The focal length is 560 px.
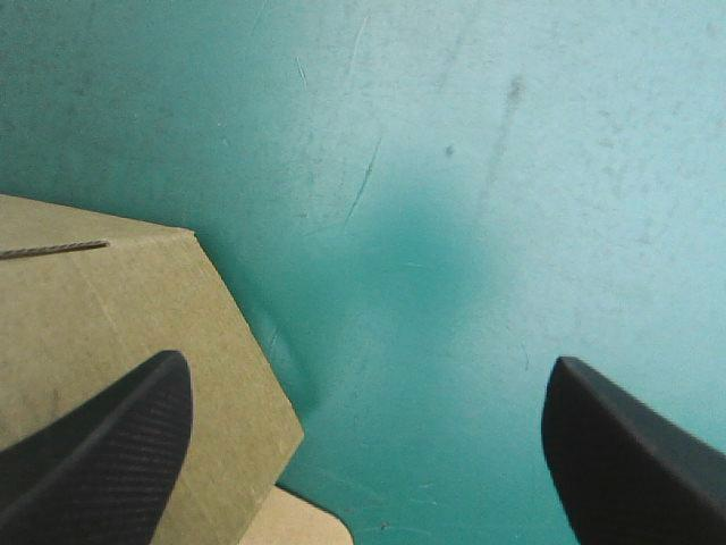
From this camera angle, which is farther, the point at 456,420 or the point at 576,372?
the point at 456,420

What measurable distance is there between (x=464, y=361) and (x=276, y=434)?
90 mm

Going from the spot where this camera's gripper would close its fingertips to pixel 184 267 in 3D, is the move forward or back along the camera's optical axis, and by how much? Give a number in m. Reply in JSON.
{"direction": "forward", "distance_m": 0.112}

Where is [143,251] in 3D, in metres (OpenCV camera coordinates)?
(-0.081, 0.002, 0.209)

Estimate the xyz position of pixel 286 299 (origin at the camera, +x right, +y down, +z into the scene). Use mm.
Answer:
(-36, 25, 264)

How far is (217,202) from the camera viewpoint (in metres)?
0.263

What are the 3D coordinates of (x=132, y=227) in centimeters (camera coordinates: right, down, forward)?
(-9.7, -0.8, 23.9)

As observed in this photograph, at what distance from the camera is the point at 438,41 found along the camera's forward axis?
0.244 m

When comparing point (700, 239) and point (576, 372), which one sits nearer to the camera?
point (576, 372)

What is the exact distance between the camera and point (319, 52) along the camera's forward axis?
25.1 cm

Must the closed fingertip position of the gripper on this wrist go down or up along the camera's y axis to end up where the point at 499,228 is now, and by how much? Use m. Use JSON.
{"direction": "up", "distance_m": 0.040}

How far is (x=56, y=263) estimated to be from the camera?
0.164 meters

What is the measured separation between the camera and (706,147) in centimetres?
23.7

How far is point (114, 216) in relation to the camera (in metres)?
0.268

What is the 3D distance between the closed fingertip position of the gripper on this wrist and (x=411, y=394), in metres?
0.147

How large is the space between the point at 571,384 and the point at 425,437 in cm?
16.9

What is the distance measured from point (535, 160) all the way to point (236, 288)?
149mm

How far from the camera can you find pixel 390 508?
270 mm

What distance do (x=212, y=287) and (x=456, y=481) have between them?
0.476 feet

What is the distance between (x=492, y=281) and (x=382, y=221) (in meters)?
0.056

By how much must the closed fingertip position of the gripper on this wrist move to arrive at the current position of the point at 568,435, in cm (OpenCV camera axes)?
(3.9, 0.4, -1.3)

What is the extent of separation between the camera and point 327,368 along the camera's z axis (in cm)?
26.6

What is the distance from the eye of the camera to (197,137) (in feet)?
0.854

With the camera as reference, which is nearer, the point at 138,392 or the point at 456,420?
the point at 138,392

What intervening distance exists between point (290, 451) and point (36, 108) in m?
0.198
